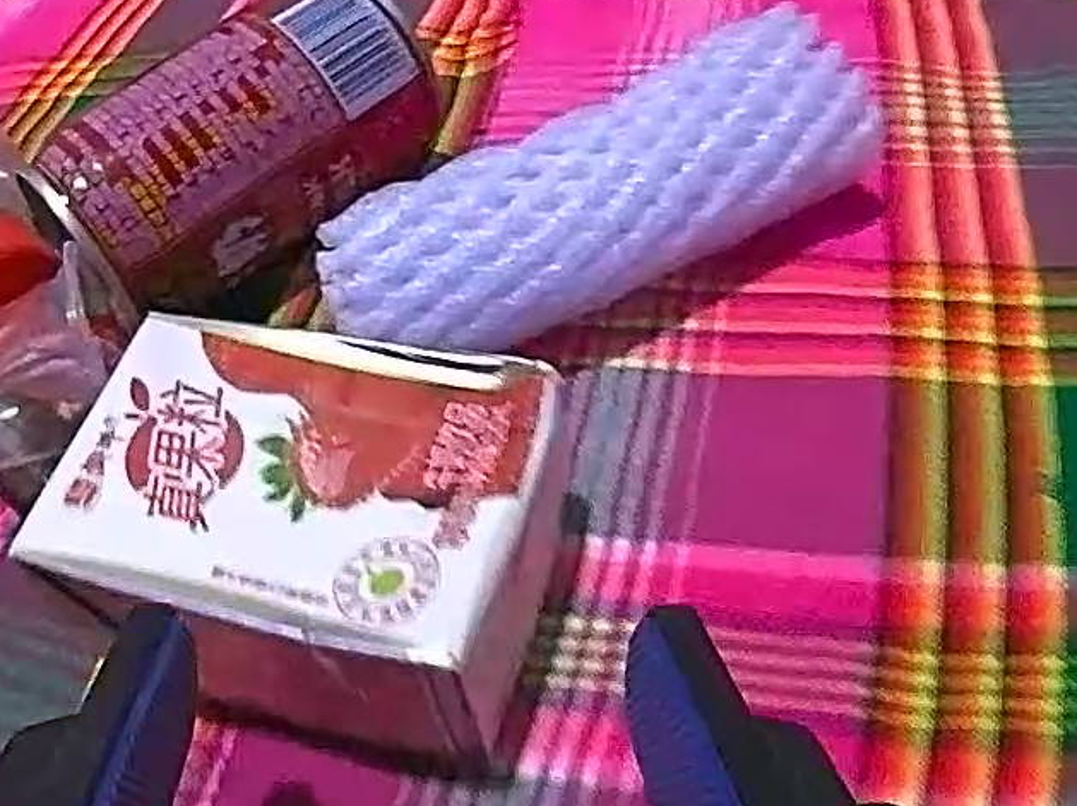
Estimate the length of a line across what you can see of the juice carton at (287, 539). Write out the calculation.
Physical size ~ 5.9 cm
Endpoints: (244, 710), (339, 337)
Apparent size = sqrt((339 - 244)**2 + (710 - 337)**2) = 385 px
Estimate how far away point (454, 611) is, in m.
0.128
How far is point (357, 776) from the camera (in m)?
0.152
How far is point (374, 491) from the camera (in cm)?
14.6
